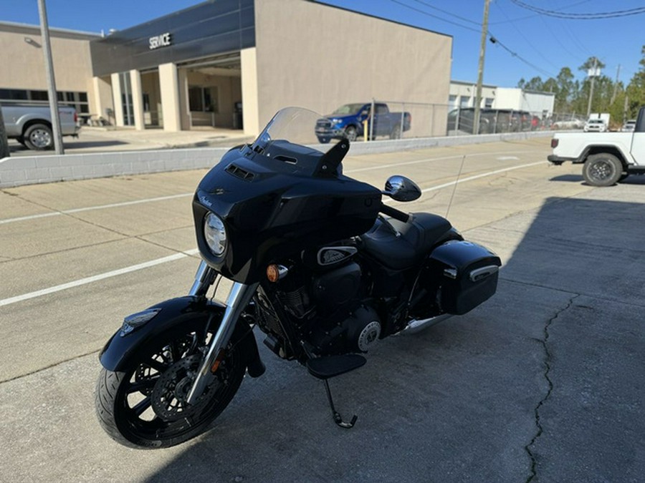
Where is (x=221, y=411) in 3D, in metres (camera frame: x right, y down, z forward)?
(-0.57, 0.96, 2.65)

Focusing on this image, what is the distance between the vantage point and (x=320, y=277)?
2555 mm

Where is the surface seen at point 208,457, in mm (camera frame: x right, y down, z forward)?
(-590, 1118, 2418)

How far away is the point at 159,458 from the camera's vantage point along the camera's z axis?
2414 mm

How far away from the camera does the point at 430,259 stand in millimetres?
3406

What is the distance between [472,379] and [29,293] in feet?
13.2

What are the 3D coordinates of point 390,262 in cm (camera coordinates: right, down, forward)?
(44, 14, 304)

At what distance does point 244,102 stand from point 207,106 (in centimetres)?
1261

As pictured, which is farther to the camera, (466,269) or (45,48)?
(45,48)

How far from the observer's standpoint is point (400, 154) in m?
18.9

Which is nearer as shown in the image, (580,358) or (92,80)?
(580,358)

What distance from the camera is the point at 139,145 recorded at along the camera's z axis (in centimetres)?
1956

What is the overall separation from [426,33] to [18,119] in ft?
76.3

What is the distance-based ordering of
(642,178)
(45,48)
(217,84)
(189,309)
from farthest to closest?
1. (217,84)
2. (642,178)
3. (45,48)
4. (189,309)

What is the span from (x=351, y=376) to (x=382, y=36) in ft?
86.5

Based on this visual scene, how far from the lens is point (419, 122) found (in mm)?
27578

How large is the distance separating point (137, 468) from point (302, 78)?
22.5 meters

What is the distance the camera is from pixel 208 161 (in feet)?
44.2

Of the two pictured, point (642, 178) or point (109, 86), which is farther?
point (109, 86)

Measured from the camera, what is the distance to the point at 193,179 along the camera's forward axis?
11.5m

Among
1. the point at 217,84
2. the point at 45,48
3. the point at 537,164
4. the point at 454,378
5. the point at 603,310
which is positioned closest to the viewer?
the point at 454,378

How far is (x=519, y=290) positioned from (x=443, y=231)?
1.64m

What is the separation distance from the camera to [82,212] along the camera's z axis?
770 cm
